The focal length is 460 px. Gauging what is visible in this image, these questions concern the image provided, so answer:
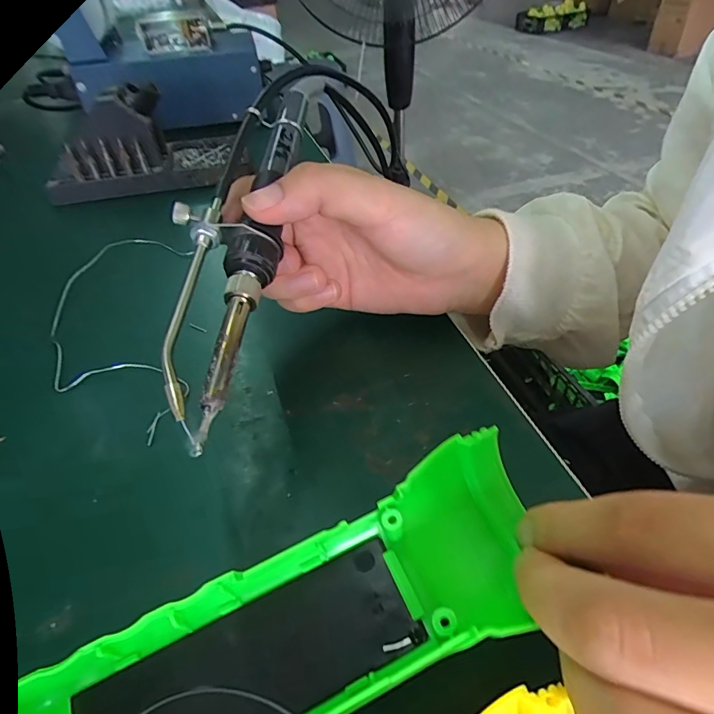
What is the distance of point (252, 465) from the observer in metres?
0.187

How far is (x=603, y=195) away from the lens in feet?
6.336

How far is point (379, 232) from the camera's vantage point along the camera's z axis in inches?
7.49

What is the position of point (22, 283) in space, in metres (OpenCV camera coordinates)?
(-0.325, -0.072, 0.452)

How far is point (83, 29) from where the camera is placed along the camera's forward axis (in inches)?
16.40

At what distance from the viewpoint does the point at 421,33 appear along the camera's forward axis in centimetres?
84.3

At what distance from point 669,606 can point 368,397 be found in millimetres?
142

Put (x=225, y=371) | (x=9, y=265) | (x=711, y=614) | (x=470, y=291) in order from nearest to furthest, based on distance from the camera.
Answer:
1. (x=711, y=614)
2. (x=225, y=371)
3. (x=470, y=291)
4. (x=9, y=265)

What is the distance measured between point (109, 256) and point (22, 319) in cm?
22.8

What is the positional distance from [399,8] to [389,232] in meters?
0.858

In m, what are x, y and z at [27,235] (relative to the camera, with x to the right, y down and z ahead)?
(-0.319, -0.118, 0.450)

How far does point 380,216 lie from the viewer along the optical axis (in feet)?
0.607

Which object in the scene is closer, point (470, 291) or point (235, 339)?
point (235, 339)

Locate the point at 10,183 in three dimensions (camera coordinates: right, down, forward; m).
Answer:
(-0.333, -0.166, 0.447)

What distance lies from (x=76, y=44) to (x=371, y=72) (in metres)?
0.625

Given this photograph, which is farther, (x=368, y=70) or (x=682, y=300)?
(x=368, y=70)

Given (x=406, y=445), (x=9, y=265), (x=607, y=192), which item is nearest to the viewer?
(x=406, y=445)

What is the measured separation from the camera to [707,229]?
153 mm

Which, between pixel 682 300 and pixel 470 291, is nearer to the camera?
pixel 682 300

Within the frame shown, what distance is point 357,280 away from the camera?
0.234 m

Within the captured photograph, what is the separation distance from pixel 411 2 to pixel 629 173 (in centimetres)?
163.7

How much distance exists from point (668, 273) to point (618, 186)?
218.7 cm

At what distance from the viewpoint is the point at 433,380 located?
0.216 m
